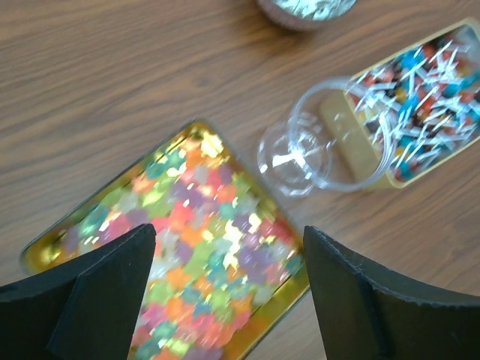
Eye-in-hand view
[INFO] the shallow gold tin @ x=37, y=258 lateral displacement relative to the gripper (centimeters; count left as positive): +14.5
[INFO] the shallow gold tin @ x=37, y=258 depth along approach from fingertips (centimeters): 2.1
